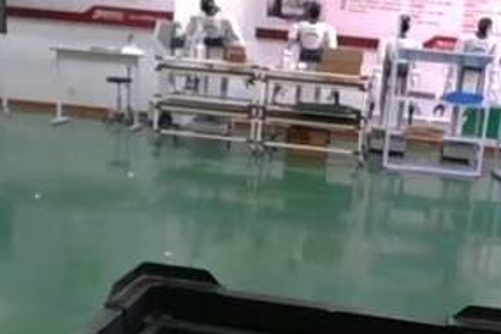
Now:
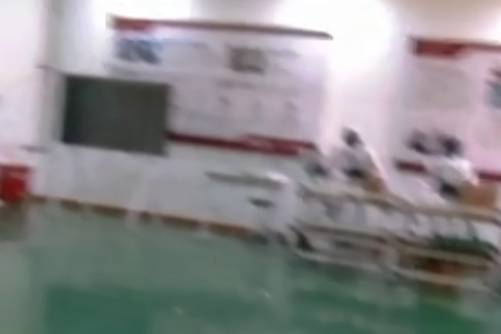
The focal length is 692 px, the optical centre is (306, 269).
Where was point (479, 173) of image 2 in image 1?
[340, 37]
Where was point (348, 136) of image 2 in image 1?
[205, 3]
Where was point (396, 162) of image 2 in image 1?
[256, 30]
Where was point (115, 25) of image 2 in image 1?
out of view
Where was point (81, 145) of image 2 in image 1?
out of view
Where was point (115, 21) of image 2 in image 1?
out of view
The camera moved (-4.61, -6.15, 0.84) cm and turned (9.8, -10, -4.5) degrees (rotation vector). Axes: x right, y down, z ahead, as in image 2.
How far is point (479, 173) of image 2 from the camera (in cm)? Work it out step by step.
In image 1: (340, 37)
Lens distortion: small
Without the rotation = (340, 37) rotated by (-9.8, 10, 4.5) degrees = (473, 167)
Disparity in x = 473 - 479 = -6 px, too small to triangulate
Estimated depth ~ 636.4 cm
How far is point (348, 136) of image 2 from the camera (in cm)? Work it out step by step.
In image 1: (205, 3)
Lens distortion: small
Without the rotation = (205, 3) rotated by (-9.8, 10, 4.5) degrees = (344, 131)
Disparity in y = 131 - 136 = -5 px, too small to triangulate
Estimated depth ~ 666.3 cm
